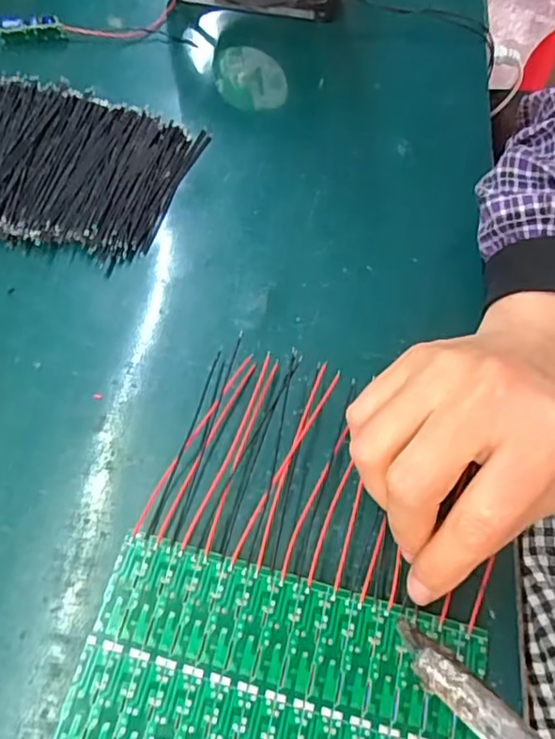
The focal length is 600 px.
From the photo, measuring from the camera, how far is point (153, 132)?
13.80 inches

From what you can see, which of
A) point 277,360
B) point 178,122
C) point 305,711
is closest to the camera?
point 305,711

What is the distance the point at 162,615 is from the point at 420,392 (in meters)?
0.13

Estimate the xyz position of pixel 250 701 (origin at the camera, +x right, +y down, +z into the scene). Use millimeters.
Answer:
(-10, 121, 237)

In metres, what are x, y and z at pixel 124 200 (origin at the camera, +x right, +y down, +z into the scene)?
(-0.086, -0.098, 0.329)

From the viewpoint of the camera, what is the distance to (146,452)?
0.28 meters

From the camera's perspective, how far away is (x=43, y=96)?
345 millimetres

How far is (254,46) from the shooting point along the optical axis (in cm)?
42.9

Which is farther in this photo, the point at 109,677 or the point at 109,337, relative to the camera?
the point at 109,337

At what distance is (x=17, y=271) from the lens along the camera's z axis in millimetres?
319

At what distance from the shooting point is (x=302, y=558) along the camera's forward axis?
0.889 ft

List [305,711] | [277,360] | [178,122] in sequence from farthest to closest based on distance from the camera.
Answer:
[178,122] > [277,360] > [305,711]

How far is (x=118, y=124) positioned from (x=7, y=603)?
0.26 meters

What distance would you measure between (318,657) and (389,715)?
1.24 inches

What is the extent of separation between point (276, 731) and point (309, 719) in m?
0.01

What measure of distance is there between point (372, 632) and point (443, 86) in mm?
332

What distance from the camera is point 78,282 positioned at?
0.32 metres

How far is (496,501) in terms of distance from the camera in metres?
0.21

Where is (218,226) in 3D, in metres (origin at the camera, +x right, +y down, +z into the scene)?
(-0.034, -0.084, 0.335)

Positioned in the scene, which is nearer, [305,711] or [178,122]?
[305,711]

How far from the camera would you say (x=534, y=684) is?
0.33 metres

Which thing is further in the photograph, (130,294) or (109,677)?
(130,294)

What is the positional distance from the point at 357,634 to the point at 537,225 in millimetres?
204
